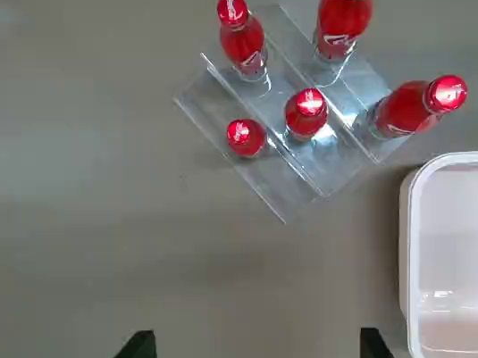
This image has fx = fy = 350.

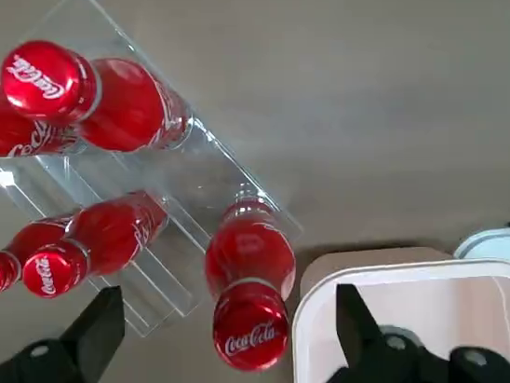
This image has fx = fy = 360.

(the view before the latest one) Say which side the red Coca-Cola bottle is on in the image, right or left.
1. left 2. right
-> 2. right
